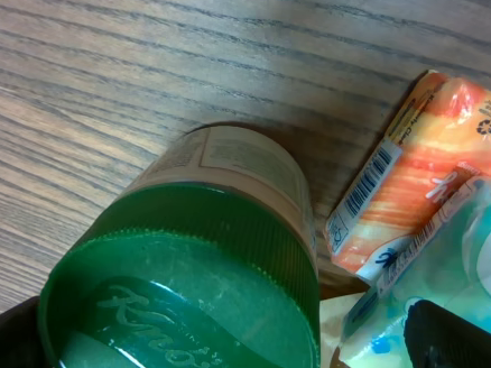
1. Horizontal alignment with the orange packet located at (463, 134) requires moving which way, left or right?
Relative to the gripper, the orange packet located at (463, 134) is on the right.
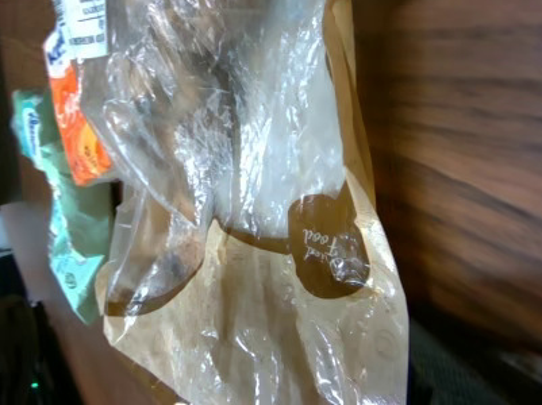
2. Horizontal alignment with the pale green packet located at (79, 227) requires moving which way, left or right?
Relative to the gripper, the pale green packet located at (79, 227) is on the left.
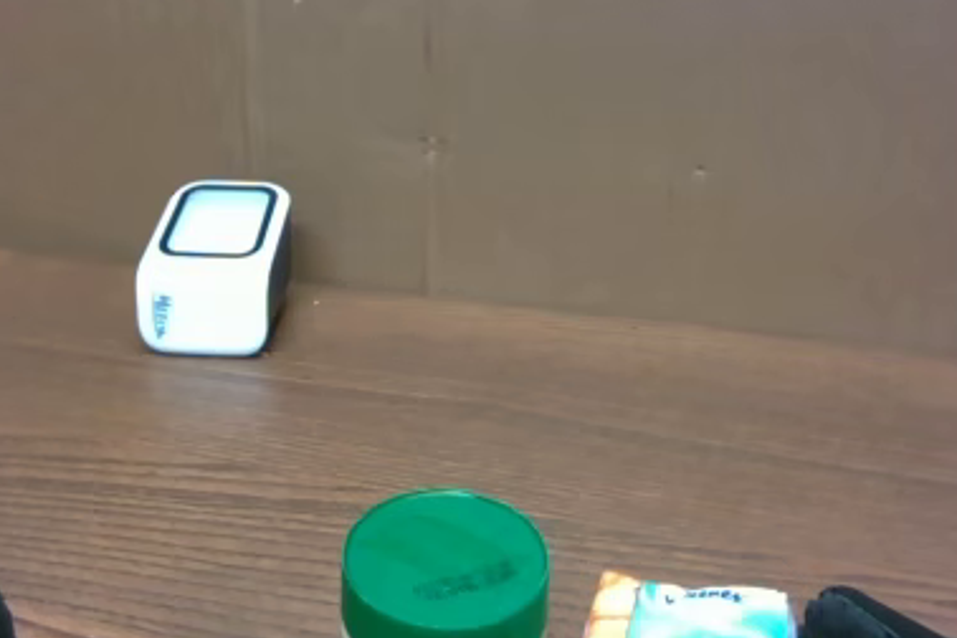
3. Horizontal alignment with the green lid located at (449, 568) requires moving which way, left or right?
Relative to the gripper, the green lid located at (449, 568) is on the right.
